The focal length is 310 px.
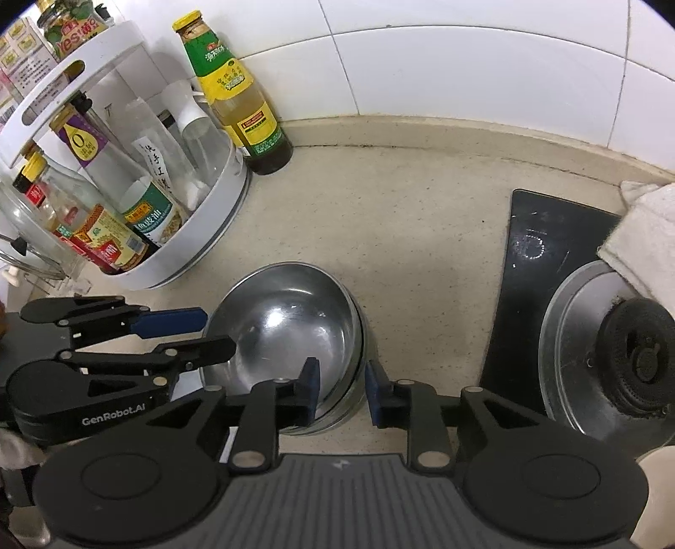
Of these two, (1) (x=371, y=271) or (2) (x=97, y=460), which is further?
(1) (x=371, y=271)

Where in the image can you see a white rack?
(203, 237)

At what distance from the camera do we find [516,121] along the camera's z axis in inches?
11.43

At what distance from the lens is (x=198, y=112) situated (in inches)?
15.33

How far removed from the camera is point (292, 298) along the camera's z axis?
0.212 meters

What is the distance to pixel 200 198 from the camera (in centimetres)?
39.6

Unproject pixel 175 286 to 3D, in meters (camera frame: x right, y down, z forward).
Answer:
(-0.226, -0.010, 0.394)

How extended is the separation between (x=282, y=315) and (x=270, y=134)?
30.0 cm

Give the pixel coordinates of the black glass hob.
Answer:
(523,270)

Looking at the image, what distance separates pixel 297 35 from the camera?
287mm

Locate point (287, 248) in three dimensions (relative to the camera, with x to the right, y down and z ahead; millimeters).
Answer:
(-61, -52, 359)

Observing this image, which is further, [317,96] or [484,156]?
[317,96]

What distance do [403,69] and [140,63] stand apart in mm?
464

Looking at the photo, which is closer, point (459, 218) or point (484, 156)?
point (459, 218)

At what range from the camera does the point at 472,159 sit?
0.345m

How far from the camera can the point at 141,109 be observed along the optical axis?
0.263 metres

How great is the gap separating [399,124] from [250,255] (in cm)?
25.0

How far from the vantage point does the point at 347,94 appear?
35.7cm

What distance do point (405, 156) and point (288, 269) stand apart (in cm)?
26.8
